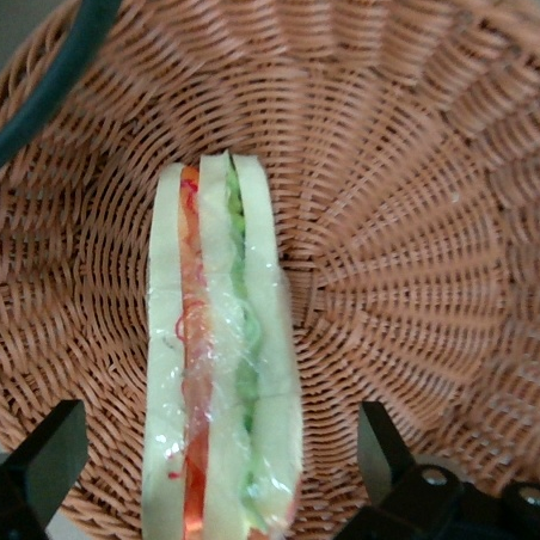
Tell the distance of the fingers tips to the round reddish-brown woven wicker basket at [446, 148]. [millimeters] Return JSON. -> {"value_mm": 148}
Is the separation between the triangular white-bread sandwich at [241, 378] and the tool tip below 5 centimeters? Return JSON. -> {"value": true}
